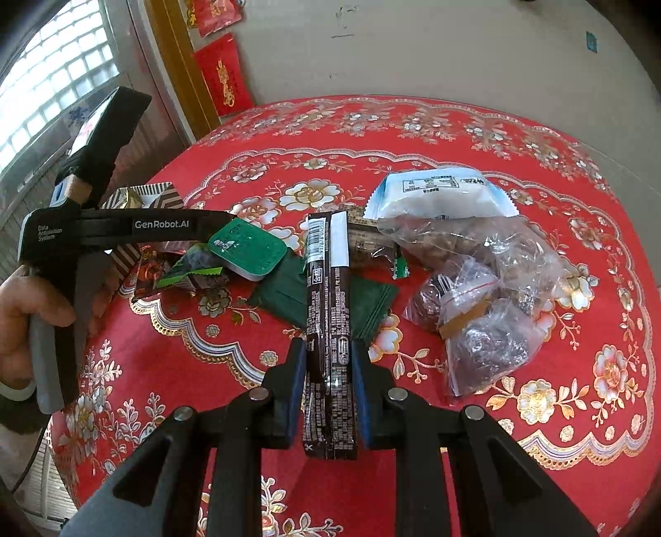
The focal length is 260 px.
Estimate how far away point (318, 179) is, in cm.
25.5
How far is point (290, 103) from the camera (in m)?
0.50
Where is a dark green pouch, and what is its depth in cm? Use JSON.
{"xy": [281, 293], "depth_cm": 16.4}
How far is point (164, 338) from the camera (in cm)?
16.9
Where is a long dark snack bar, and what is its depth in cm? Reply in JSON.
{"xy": [329, 431], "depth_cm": 9.5}
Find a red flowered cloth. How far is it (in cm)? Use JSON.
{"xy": [205, 360], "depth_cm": 15.4}
